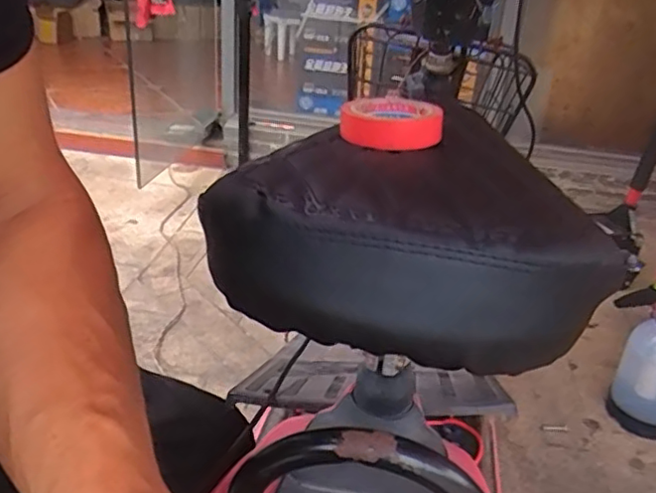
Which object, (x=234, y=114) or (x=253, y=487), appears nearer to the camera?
(x=253, y=487)

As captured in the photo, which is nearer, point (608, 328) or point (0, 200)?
point (0, 200)

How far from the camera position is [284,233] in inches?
10.17

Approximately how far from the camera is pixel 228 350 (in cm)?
134.8

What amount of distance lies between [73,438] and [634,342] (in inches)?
47.99

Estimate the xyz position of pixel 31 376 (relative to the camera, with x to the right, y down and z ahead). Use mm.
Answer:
(-123, 54, 258)

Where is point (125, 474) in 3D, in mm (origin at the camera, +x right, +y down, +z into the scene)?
(-76, 85, 230)

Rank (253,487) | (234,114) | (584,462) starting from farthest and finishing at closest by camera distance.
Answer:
(234,114), (584,462), (253,487)

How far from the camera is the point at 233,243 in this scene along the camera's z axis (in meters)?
0.27

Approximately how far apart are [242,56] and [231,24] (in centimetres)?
10.2

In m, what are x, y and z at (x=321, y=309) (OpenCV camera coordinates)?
(-0.003, 0.026, 0.252)

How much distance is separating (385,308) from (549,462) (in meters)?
1.03

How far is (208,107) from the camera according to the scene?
239.2cm

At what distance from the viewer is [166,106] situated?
2.41 meters

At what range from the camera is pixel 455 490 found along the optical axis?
0.998 feet

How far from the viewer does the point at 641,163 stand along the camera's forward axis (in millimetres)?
2155

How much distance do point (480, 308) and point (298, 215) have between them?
85 millimetres

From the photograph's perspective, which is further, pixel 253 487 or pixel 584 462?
pixel 584 462

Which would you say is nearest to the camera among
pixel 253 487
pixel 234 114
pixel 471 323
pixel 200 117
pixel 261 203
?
pixel 471 323

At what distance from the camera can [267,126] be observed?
6.921 ft

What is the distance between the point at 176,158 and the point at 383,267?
6.495 feet

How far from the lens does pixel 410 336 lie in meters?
0.24

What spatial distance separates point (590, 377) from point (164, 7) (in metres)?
1.37
